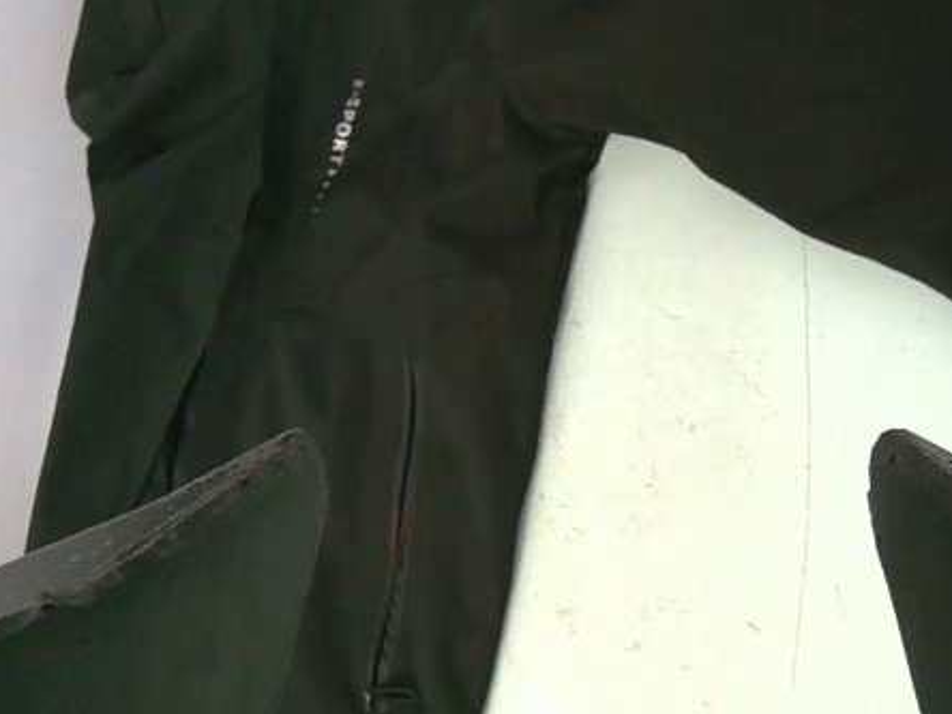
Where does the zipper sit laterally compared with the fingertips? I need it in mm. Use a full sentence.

The left/right displacement of the zipper relative to the tool tip is 108 mm left.

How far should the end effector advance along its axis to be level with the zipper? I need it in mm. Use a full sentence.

The approach depth from the fingertips to the zipper is about 78 mm.

